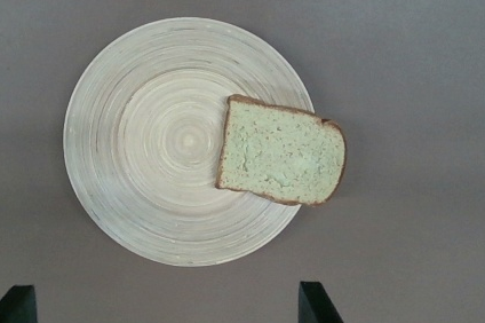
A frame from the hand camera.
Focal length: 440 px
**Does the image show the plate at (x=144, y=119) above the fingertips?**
Yes.

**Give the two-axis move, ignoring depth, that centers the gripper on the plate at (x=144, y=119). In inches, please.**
2.2 inches to the left / 1.3 inches up.

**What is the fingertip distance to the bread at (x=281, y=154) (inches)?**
Around 14.2 inches.

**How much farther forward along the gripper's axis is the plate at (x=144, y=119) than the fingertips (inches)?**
Around 15.4 inches.

